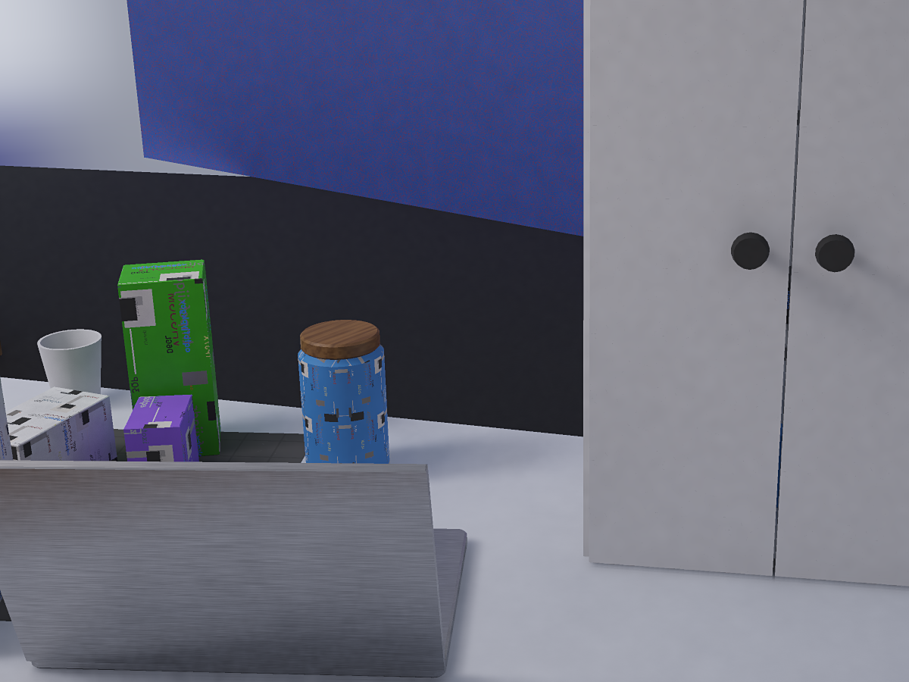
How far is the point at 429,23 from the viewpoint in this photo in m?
5.234

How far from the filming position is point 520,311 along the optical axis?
13.806ft

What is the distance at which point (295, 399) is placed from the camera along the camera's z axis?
356.1cm

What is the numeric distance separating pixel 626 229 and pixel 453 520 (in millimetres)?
336

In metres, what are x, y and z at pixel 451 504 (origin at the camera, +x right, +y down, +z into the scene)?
(-0.003, 0.150, 1.234)

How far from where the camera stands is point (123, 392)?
1.527 metres

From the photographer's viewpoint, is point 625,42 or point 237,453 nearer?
point 625,42

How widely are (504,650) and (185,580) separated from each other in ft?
0.803

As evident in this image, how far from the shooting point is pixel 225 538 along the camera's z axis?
0.900 metres

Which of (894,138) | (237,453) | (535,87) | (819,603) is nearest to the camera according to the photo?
(894,138)

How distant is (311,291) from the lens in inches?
176.19

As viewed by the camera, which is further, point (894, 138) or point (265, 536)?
point (894, 138)

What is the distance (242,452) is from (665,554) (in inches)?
18.54

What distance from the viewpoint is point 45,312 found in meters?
4.347

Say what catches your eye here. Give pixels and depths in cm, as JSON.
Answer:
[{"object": "jar", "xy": [343, 393], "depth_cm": 123.5}, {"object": "laptop", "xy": [228, 567], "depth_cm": 91.7}]

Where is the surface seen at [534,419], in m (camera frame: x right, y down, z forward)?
(0.202, 0.198, 3.383)

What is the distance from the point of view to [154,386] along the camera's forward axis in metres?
1.321

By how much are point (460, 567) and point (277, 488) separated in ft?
0.904
